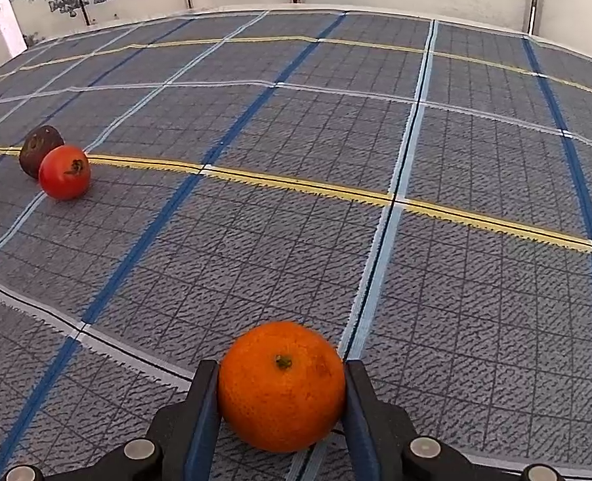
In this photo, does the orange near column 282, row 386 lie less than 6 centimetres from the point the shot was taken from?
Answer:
No
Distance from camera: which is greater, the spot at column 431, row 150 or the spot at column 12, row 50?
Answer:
spot at column 12, row 50
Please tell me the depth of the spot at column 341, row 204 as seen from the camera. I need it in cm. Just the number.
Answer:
18.7
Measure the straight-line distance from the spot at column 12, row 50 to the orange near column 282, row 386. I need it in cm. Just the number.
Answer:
209.4
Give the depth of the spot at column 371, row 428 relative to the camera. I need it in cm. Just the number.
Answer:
8.0
